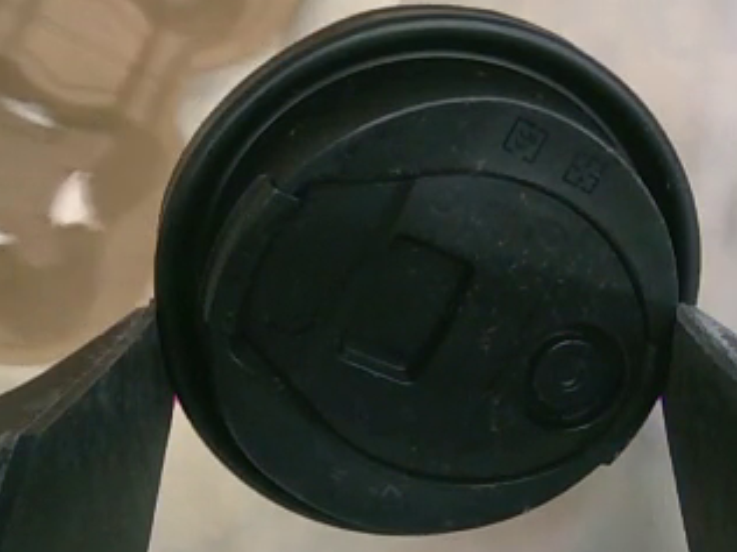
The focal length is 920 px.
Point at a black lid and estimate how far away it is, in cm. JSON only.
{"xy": [427, 262], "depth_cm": 12.5}
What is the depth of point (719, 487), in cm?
12.0
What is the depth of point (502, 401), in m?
0.133
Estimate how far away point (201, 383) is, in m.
0.132
